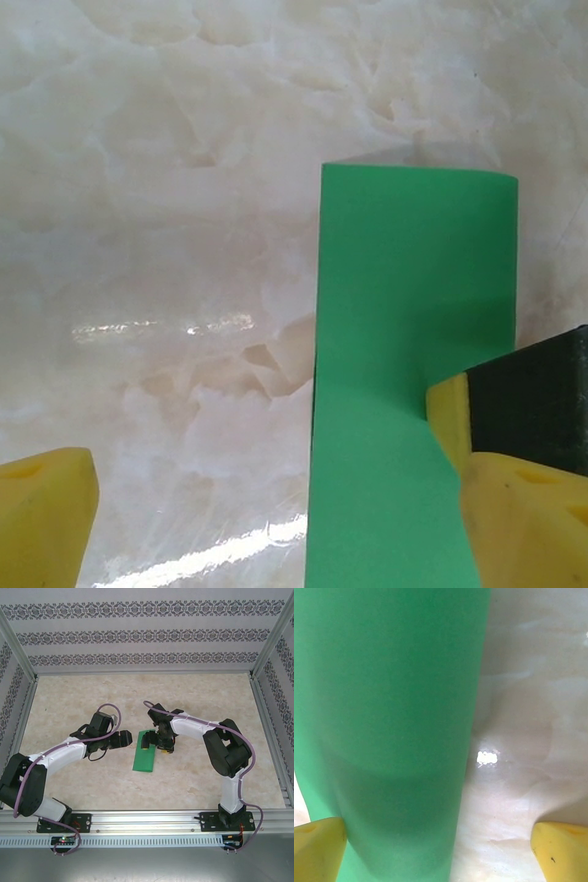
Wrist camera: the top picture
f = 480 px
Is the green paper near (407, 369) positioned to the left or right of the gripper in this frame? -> Right
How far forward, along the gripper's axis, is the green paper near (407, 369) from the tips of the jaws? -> 98 millimeters
